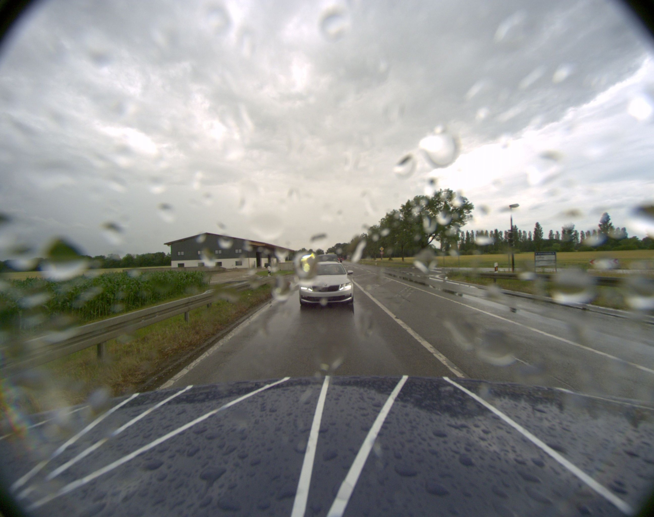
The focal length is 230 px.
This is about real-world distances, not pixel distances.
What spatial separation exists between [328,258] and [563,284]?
46.5ft

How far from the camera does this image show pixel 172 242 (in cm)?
6510

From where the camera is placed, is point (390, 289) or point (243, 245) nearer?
point (390, 289)

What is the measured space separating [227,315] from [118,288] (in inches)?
390

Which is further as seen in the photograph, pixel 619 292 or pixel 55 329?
pixel 55 329

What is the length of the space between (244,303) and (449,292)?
28.0 feet

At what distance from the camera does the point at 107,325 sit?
9072 mm

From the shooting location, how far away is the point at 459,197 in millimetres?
37166

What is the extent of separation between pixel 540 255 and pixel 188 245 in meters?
73.7

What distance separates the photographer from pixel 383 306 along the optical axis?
761cm

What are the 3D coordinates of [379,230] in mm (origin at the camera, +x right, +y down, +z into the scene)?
(14443, -8553, 64708)

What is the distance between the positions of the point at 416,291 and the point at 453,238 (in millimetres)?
29508

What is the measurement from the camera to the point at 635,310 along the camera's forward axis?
645cm

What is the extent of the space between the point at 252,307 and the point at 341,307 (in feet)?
9.83

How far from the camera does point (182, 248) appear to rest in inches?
2576

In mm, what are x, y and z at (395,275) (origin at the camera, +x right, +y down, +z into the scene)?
(5792, 1245, 19777)

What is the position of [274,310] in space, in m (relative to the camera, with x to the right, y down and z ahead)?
(-1.78, 1.64, 7.64)

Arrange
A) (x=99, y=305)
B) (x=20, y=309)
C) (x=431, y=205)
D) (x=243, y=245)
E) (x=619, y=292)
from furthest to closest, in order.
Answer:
(x=243, y=245), (x=431, y=205), (x=99, y=305), (x=20, y=309), (x=619, y=292)

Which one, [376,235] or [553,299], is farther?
[376,235]

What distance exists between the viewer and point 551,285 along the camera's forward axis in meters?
8.92

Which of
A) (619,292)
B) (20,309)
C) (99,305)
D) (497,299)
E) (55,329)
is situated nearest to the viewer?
(619,292)

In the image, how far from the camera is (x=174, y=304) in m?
12.7

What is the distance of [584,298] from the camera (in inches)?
319
